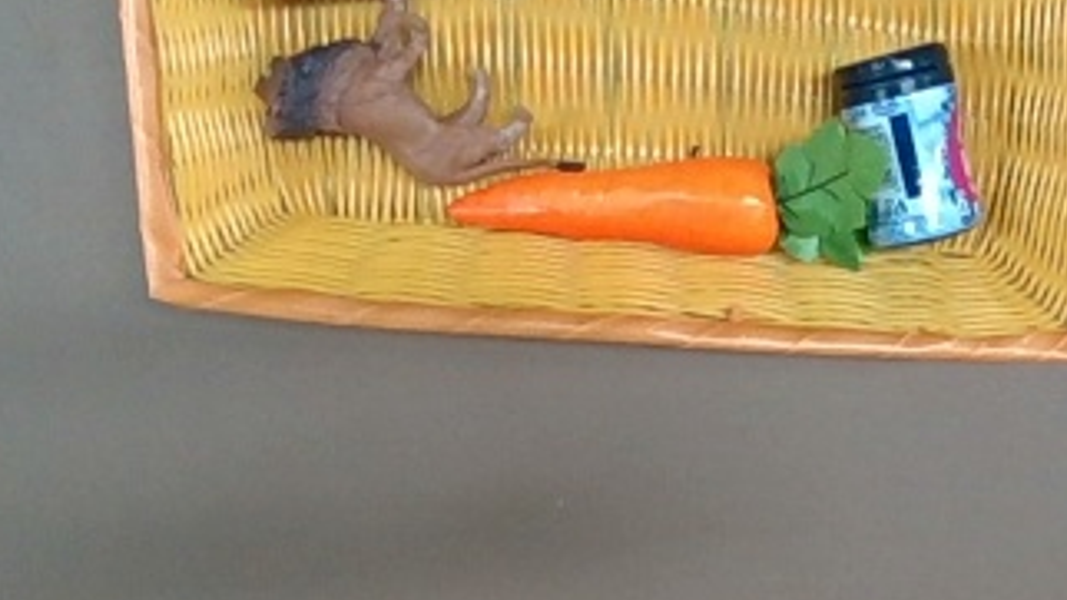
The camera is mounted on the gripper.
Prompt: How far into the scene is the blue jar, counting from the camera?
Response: The distance from the camera to the blue jar is 522 millimetres.

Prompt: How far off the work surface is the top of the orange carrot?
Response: The top of the orange carrot is 33 millimetres above the work surface.

